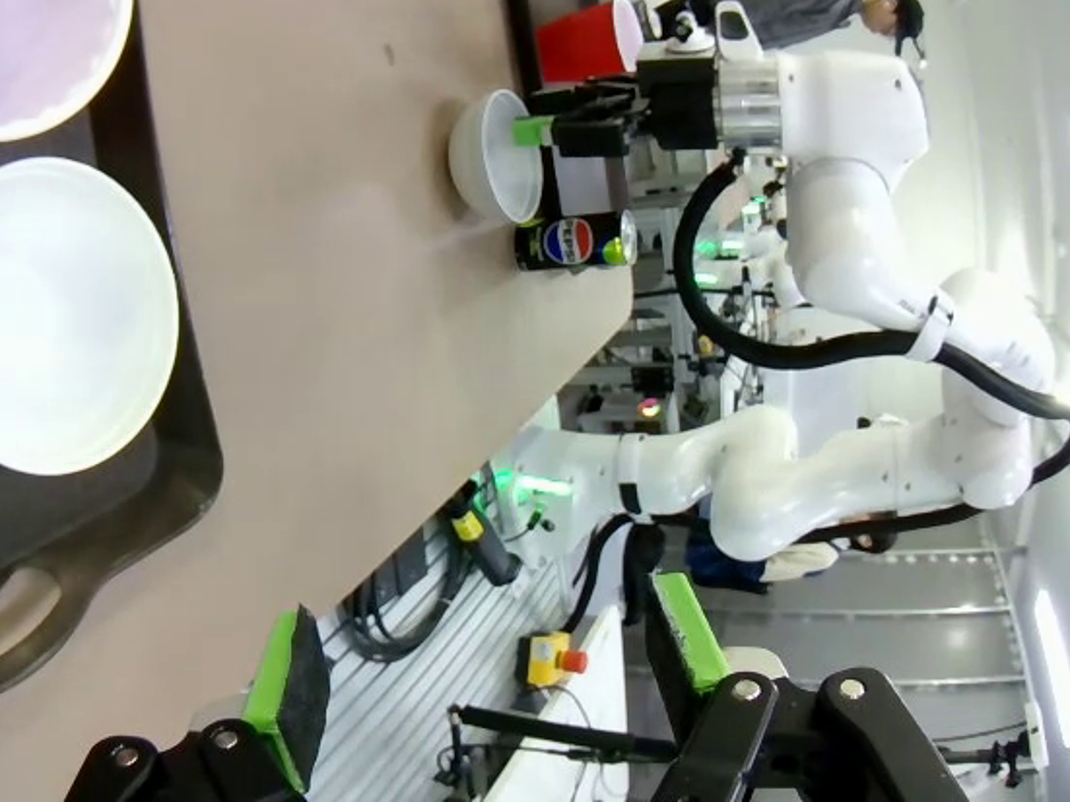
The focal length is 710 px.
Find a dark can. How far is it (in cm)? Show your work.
Pixel: (599, 239)
Edges: (515, 243), (635, 237)
Span in pixels = √((635 - 515)² + (243 - 237)²) = 120 px
True span ≈ 12.0 cm
Depth = focal length × true span / span in pixels = 710 × 12.0 / 120 = 71.0 cm
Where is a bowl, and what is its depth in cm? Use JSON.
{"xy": [43, 321], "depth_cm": 26.3}
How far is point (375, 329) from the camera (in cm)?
48.8
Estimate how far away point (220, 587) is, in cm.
35.8
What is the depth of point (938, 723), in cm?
266.5
